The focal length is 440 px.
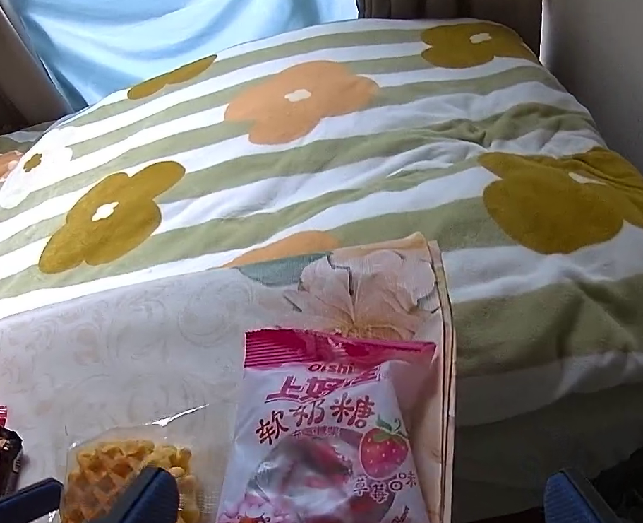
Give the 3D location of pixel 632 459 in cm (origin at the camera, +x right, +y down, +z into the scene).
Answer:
(42.3, 24.8, 43.1)

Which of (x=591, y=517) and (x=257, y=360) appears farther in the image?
(x=257, y=360)

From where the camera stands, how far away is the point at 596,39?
2.340 ft

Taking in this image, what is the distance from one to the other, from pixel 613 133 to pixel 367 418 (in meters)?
0.889

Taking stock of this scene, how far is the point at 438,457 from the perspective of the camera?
15.3 cm

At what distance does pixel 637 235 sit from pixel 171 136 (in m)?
0.807

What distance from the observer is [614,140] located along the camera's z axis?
0.737 meters

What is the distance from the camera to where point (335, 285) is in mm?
244

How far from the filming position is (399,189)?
0.523 metres

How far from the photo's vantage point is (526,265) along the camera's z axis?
0.383 metres

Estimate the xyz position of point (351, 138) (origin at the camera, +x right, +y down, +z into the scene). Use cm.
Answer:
(4.4, -19.7, 67.3)

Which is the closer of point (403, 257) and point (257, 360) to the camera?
point (257, 360)

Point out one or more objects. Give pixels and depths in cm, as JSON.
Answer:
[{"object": "striped flowered quilt", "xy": [329, 148], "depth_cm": 66.9}]

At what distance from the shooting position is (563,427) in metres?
0.362

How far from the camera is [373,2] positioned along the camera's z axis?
1030 mm

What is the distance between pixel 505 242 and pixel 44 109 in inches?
64.12

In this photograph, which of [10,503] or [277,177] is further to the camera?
[277,177]

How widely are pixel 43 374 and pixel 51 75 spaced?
1.518 meters
